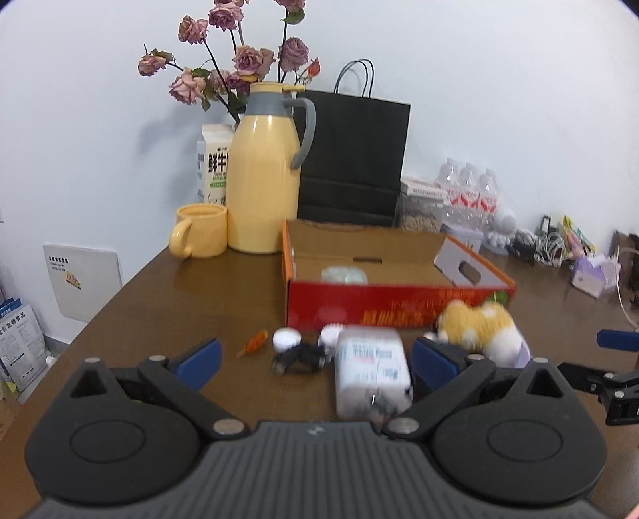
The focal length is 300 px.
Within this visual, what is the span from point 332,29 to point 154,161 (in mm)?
604

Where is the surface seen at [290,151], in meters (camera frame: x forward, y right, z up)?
(0.495, -0.047, 0.201)

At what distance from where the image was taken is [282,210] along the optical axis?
531 mm

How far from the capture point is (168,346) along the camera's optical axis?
0.293 m

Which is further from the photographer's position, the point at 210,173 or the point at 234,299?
the point at 210,173

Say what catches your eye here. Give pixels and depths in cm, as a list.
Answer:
- white packet (372, 373): 23.8 cm
- black bag (352, 160): 62.8 cm
- yellow jug (264, 176): 49.4 cm

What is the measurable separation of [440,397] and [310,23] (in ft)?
2.720

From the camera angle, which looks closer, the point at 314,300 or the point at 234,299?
the point at 314,300

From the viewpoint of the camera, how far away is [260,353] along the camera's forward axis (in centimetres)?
30.8

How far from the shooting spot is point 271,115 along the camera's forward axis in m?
0.471

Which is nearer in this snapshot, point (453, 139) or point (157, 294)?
point (157, 294)

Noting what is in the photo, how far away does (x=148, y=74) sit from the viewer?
0.484m

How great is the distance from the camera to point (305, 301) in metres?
0.324

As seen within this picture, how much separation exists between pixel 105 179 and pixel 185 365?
93.1 centimetres

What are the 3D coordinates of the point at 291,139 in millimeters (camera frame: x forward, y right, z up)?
(494, -46, 224)

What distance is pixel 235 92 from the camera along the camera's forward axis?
0.584m

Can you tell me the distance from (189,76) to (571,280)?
1.045 meters

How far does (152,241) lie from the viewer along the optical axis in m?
0.816
